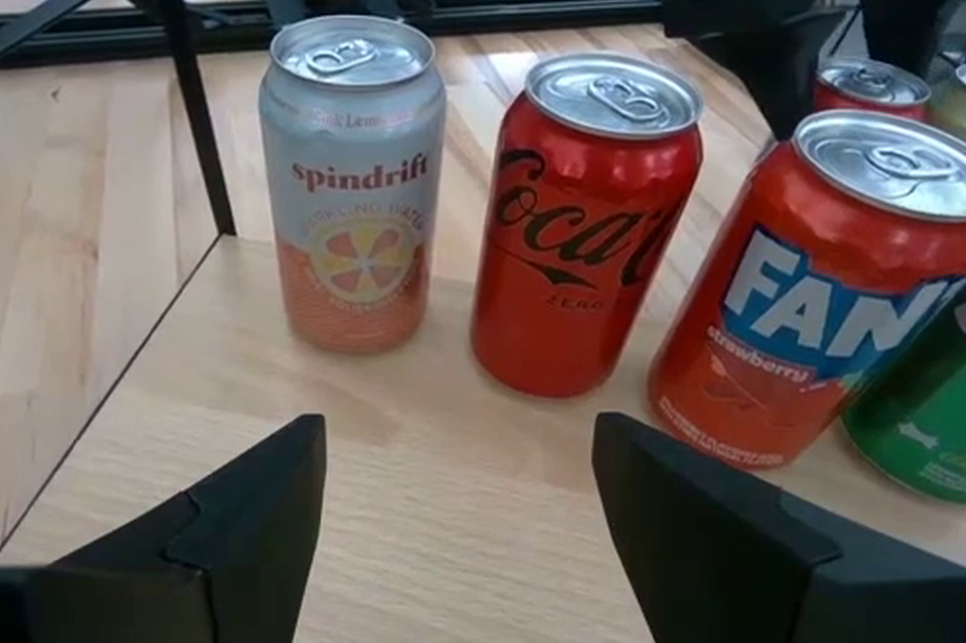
If objects are stored in an array ordered by image column, with index 0 at the left, which gets index 0: the green can located at column 957, row 383 or the Coca-Cola can located at column 588, row 217? Answer: the Coca-Cola can
Scanning upward from the bottom edge of the image, which of the Spindrift can located at column 352, row 178 or the green can located at column 957, row 383 do you hit last? Answer: the Spindrift can
From the camera's angle, does the green can located at column 957, row 383 head right if it's pushed away from the Fanta can located at column 808, row 286? Answer: yes
If a horizontal line swept down the image from its top edge, which would it touch first, the Spindrift can located at column 352, row 178 or the green can located at column 957, row 383? Answer: the Spindrift can
If this photo were flipped horizontally, left to right, would the Coca-Cola can located at column 588, row 217 be on the right or left side of the Spindrift can located at column 352, row 178? Answer: left
